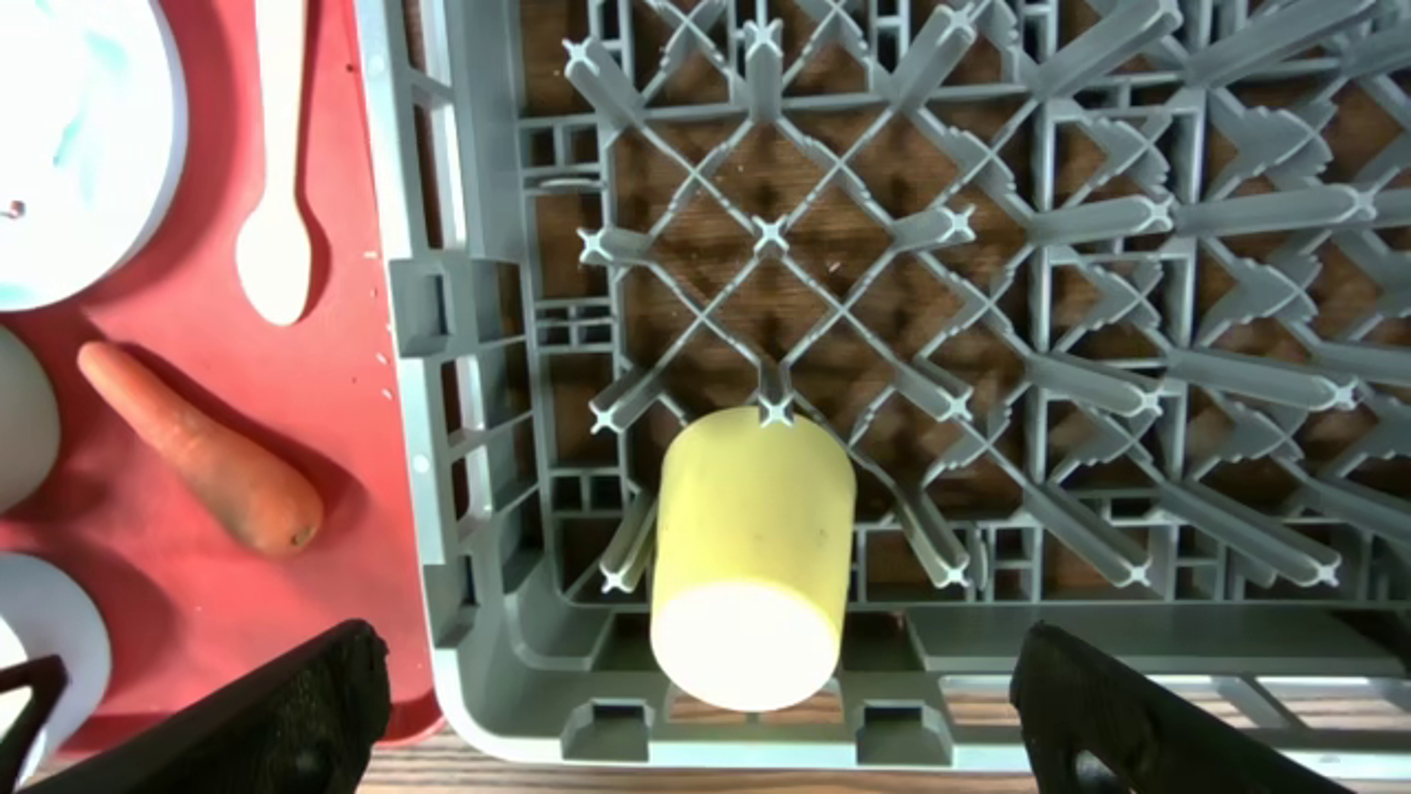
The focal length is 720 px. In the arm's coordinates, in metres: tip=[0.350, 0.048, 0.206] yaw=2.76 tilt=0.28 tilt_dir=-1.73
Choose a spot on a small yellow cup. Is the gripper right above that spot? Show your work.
Small yellow cup: pixel (750, 550)
Where the gripper would land: (730, 432)
Offset right in the image ≈ 0.007 m
Offset up in the image ≈ -0.028 m
Image right, in the arm's axes = (cos(yaw), sin(yaw)) = (cos(2.76), sin(2.76)) = (-0.928, 0.372)
Image up, in the arm's axes = (-sin(yaw), cos(yaw)) = (-0.372, -0.928)
Move = offset right × image right + offset up × image up = 0.007 × (-0.928, 0.372) + (-0.028) × (-0.372, -0.928) = (0.004, 0.029) m
New position = tip + move = (0.350, 0.048) + (0.004, 0.029) = (0.354, 0.077) m
Distance to move = √(0.004² + 0.029²) = 0.029 m
Lined up (within 0.02 m)? 0.029 ≥ 0.02, so no
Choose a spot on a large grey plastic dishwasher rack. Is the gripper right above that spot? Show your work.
Large grey plastic dishwasher rack: pixel (415, 398)
Where the gripper would land: (730, 432)
Offset right in the image ≈ -0.094 m
Offset up in the image ≈ 0.015 m
Image right, in the arm's axes = (cos(yaw), sin(yaw)) = (cos(2.76), sin(2.76)) = (-0.928, 0.372)
Image up, in the arm's axes = (-sin(yaw), cos(yaw)) = (-0.372, -0.928)
Move = offset right × image right + offset up × image up = -0.094 × (-0.928, 0.372) + 0.015 × (-0.372, -0.928) = (0.082, -0.049) m
New position = tip + move = (0.350, 0.048) + (0.082, -0.049) = (0.432, -0.001) m
Distance to move = √(0.082² + (-0.049)²) = 0.096 m
Lined up (within 0.02 m)? 0.096 ≥ 0.02, so no
